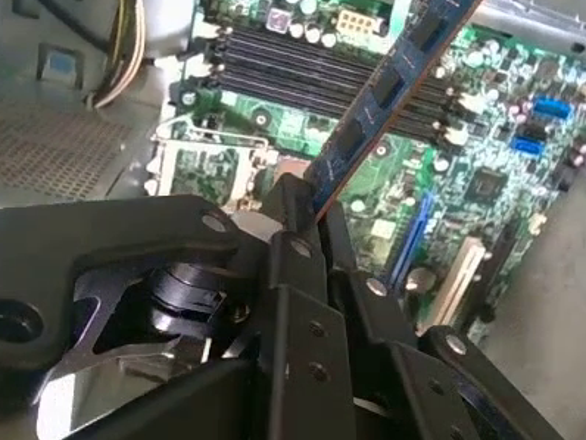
Along the viewing direction, how far away is the point at column 427, row 159? (Unit: centimeters) -> Somewhere near 36.0 cm.
Along the viewing direction, how far away is the ram at column 417, row 41? (Unit: centimeters) -> Somewhere near 14.3 cm.
Along the viewing direction, how far away is the point at column 118, row 140? (Unit: centimeters) -> Somewhere near 29.7 cm.
Along the viewing direction, how far away is the point at column 420, row 130? (Unit: centimeters) -> Somewhere near 34.5 cm.
Along the viewing direction, how far away is the point at column 84, row 24? (Unit: centimeters) -> Somewhere near 32.9 cm.
Along the viewing direction, how far away is the point at column 301, row 124? (Unit: centimeters) -> Somewhere near 34.8 cm.
